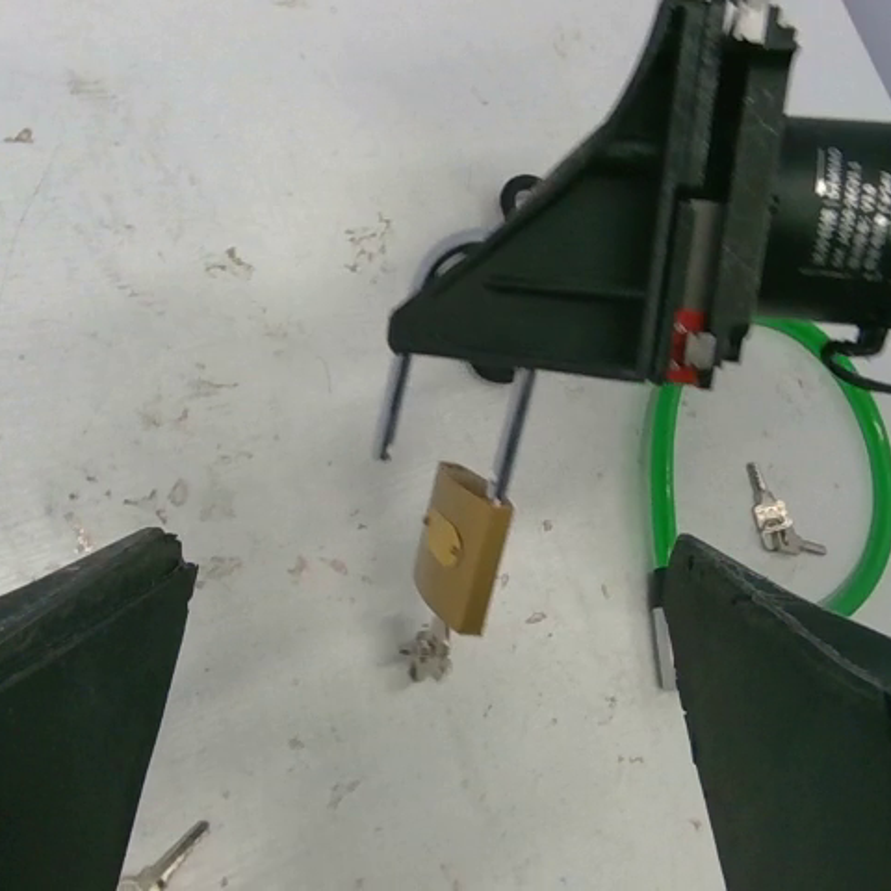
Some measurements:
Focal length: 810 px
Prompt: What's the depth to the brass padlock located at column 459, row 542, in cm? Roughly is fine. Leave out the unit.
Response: 27

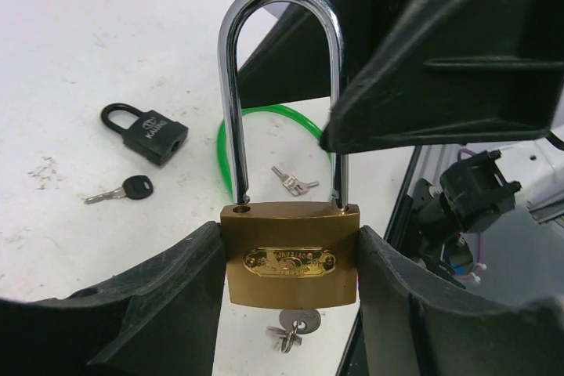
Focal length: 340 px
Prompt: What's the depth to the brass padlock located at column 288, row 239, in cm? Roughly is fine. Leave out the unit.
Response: 13

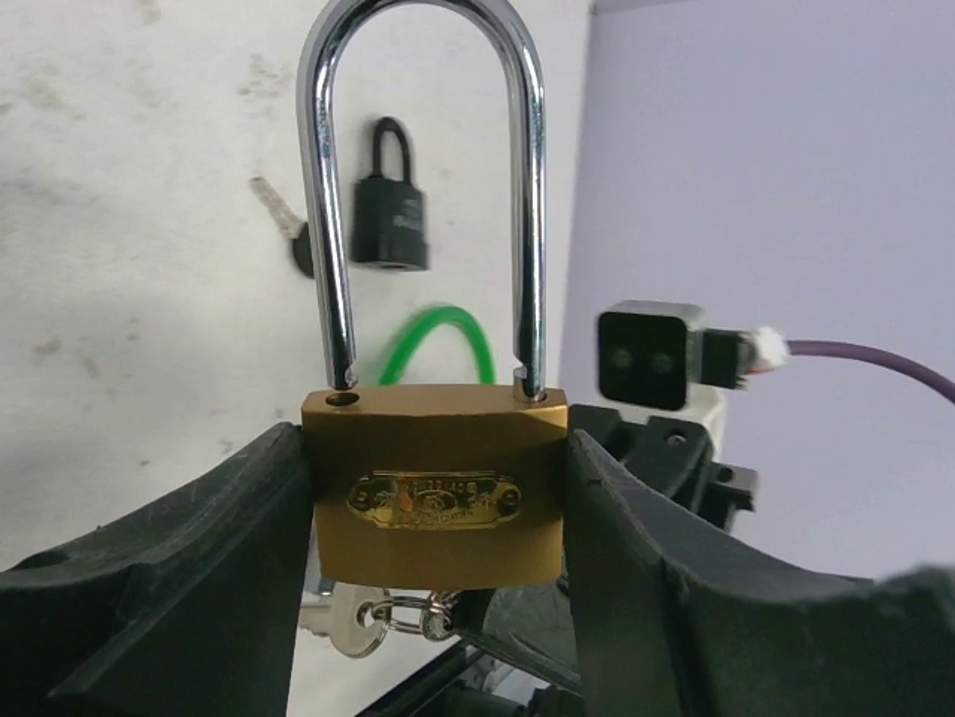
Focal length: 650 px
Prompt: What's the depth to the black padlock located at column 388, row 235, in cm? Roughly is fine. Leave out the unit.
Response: 36

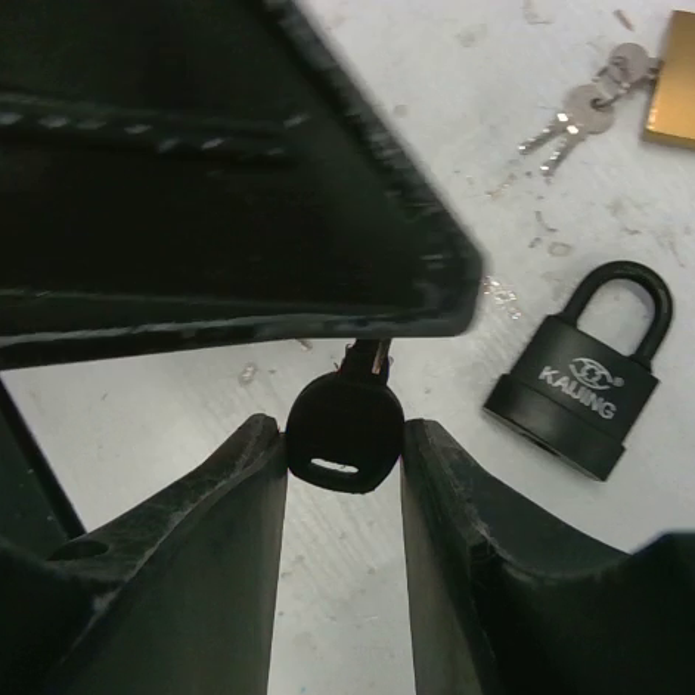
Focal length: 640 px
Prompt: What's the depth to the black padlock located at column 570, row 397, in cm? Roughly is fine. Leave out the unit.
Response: 25

